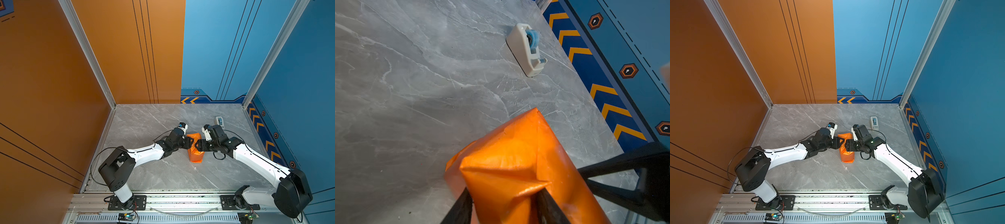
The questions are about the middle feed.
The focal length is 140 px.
Tell me how far the end effector's fingertips are from the paper at (x=515, y=161). Use mm. Answer: 24 mm.
How much does the wrist need to advance for the fingertips to be even with the white tape dispenser at (x=525, y=50)? Use mm. Answer: 298 mm.
Horizontal alignment with the white tape dispenser at (x=525, y=50) requires moving which way, left or right? Answer: Right.
